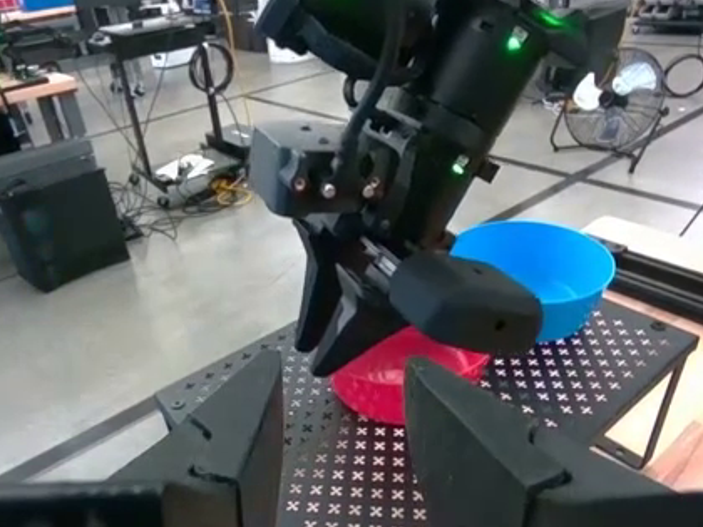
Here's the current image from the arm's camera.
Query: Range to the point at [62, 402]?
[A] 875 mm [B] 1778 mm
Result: [B]
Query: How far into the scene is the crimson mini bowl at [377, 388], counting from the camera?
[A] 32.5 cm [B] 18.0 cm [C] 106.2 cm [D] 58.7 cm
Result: [A]
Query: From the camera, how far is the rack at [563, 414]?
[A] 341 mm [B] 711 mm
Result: [A]
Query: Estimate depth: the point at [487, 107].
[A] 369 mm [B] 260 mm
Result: [B]
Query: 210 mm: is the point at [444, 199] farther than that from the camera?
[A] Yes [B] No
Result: [A]
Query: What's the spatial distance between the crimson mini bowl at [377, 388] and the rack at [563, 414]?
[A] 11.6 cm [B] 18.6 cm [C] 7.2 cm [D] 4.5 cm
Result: [A]
